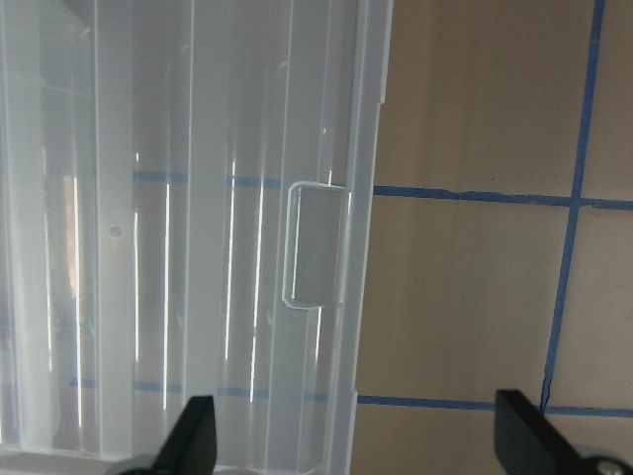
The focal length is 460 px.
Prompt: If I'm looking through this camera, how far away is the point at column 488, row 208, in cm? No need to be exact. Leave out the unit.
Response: 49

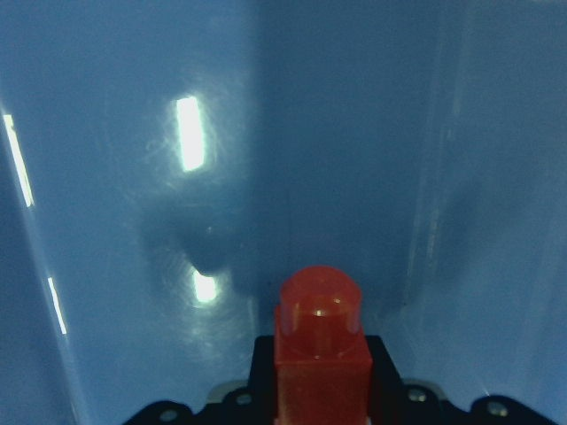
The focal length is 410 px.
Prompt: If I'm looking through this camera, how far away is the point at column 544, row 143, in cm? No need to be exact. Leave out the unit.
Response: 14

